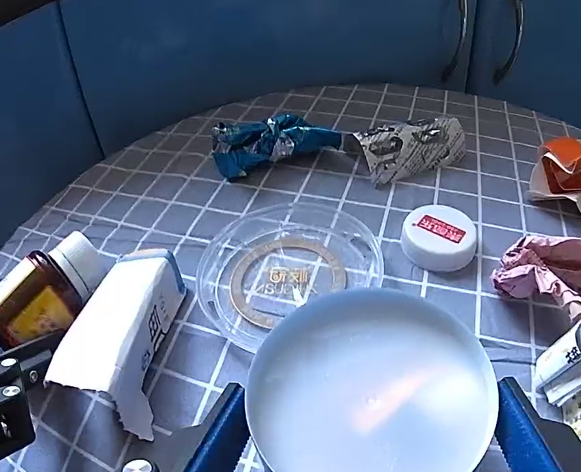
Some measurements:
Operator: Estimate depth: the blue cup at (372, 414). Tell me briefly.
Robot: I'd estimate 4.1 inches.
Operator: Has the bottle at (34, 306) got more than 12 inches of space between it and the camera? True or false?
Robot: false
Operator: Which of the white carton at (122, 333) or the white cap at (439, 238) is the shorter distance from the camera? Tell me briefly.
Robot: It's the white carton.
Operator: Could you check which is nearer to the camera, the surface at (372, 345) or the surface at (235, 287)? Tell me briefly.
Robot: Closer: the surface at (372, 345)
